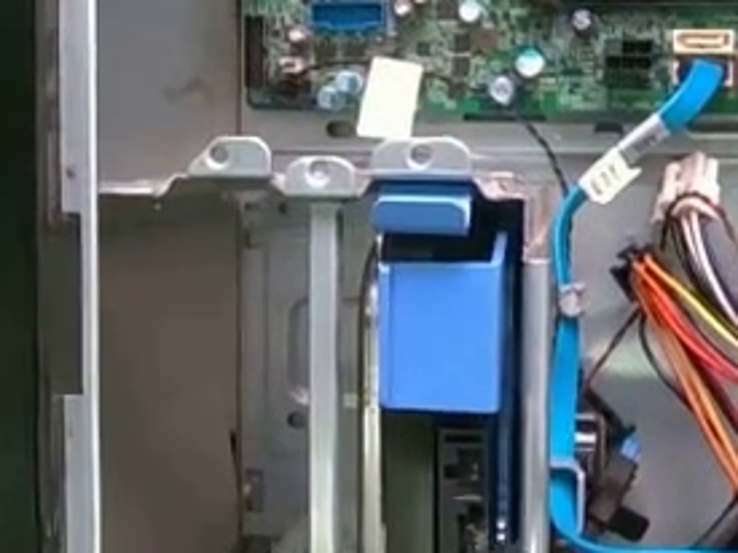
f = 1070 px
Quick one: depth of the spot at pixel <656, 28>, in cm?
Its depth is about 31 cm.

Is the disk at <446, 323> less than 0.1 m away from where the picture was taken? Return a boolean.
false

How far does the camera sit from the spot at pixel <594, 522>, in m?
Around 0.32 m.

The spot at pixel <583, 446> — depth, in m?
0.31 m from the camera.

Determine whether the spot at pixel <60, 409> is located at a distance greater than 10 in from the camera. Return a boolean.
false

